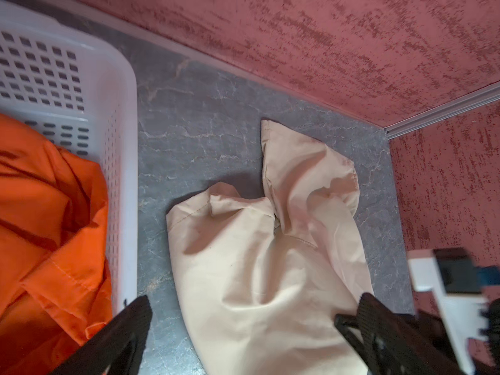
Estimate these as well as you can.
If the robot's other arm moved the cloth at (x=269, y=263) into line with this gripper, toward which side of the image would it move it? Left.
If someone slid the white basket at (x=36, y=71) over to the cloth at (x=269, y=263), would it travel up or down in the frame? Down.
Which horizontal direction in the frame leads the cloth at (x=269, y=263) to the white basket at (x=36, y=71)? Left.
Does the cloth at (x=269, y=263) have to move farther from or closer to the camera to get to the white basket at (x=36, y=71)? Closer.
